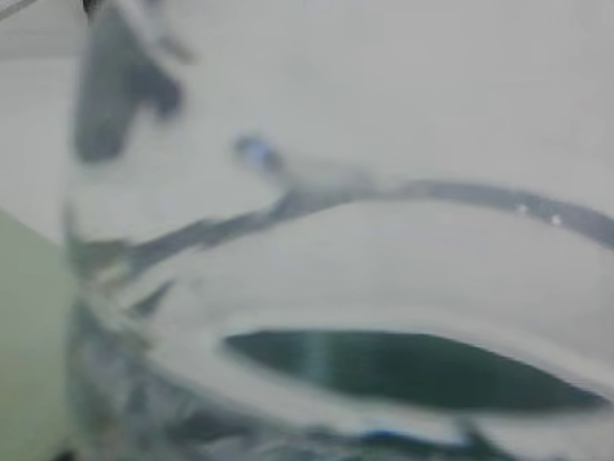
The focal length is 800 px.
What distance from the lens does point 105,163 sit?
0.865 ft

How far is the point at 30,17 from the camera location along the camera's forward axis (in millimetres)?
346

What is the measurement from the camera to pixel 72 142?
0.27 metres

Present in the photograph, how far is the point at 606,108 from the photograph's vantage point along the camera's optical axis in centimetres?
26.8

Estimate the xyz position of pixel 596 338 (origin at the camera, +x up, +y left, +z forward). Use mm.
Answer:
(-27, -71, 194)

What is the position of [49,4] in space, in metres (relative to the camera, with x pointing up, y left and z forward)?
(0.098, 0.110, 0.354)

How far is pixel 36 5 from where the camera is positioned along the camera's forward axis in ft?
1.16

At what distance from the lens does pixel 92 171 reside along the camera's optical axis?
0.26 metres

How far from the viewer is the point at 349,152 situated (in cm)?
25.9

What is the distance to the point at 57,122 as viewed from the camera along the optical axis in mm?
285

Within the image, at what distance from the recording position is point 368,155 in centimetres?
25.7
